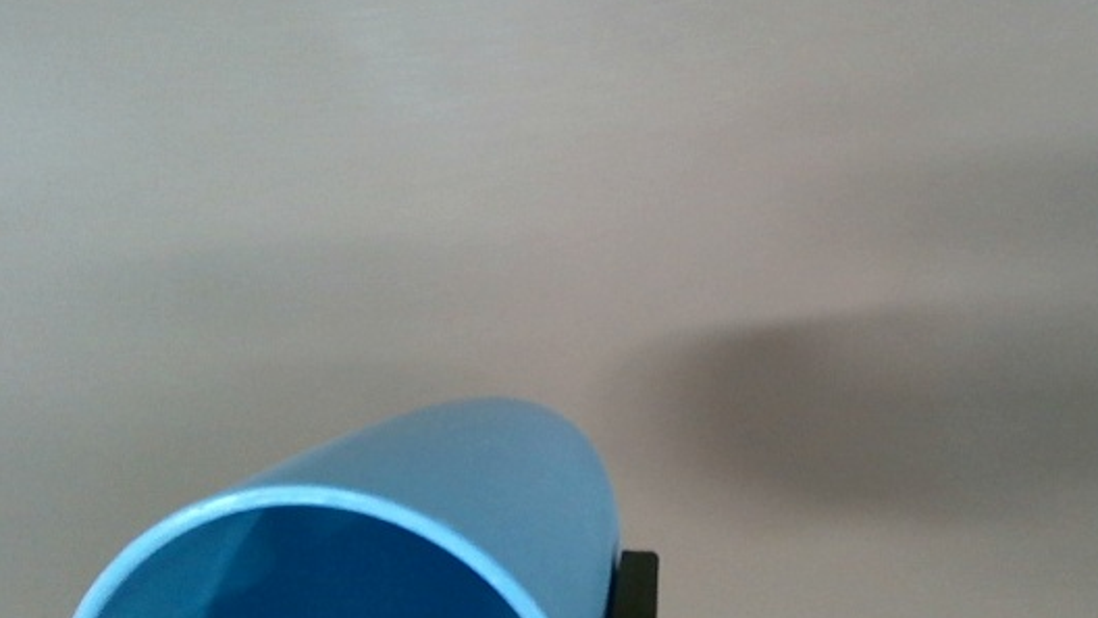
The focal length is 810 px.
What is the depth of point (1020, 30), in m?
0.255
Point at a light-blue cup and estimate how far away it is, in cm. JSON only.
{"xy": [443, 533], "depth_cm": 10.5}
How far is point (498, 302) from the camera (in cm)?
30.9
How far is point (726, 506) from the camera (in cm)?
31.5
